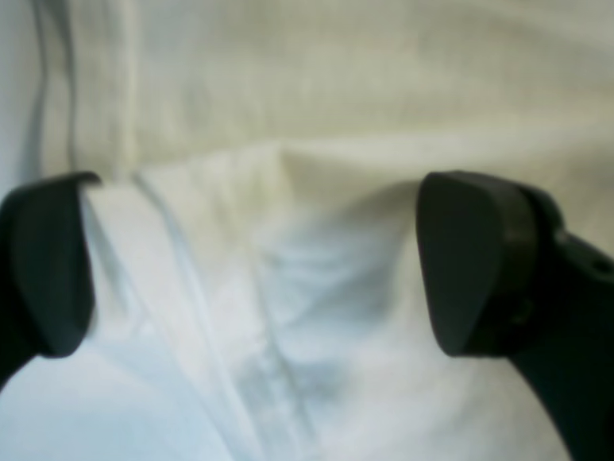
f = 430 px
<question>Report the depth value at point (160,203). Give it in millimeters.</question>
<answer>126 mm.</answer>
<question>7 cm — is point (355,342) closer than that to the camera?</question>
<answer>Nope.</answer>
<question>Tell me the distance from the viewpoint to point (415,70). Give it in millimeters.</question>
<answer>127 mm.</answer>
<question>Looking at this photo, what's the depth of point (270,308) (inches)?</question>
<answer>5.1 in.</answer>
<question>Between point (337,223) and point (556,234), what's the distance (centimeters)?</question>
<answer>6.4 cm.</answer>
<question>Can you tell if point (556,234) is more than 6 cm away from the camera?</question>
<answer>Yep.</answer>
